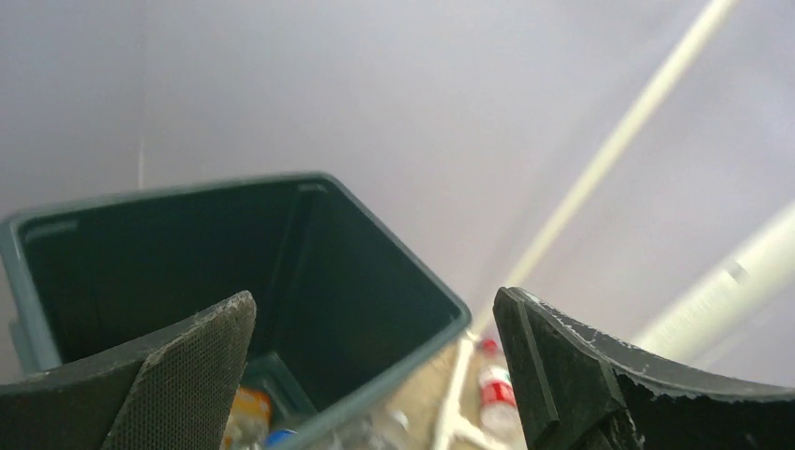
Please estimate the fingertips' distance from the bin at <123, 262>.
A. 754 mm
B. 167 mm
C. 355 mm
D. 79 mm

C.

